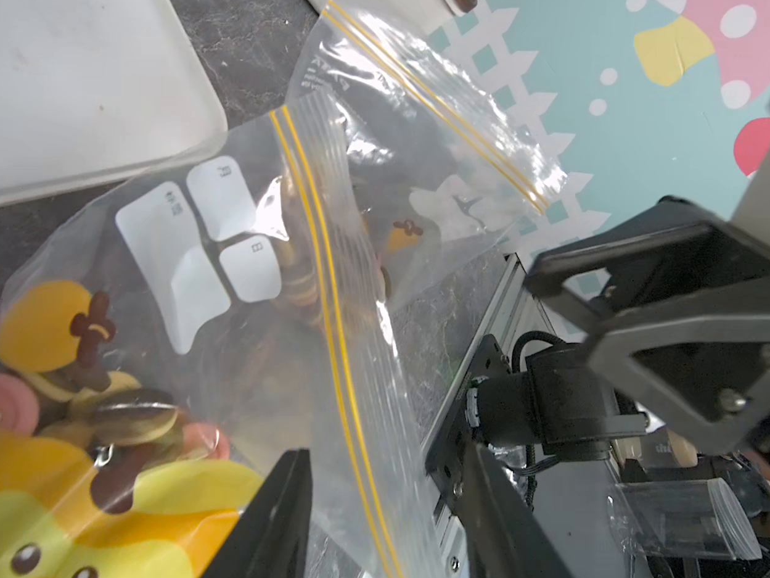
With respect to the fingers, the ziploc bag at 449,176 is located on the right.
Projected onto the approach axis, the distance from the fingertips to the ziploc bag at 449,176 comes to 0.19 meters.
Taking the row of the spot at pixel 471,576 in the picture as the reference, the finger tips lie above it.
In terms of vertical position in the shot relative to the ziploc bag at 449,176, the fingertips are further down.
